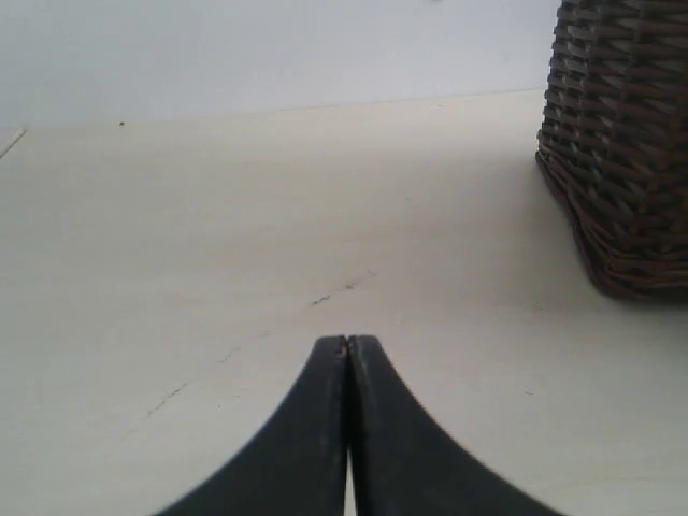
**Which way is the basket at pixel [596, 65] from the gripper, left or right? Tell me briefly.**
Right, judging by the image.

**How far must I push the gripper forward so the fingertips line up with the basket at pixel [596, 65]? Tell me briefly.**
I'd say 0.301 meters.

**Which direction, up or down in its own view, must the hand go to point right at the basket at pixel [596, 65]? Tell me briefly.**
Up, in the camera frame.

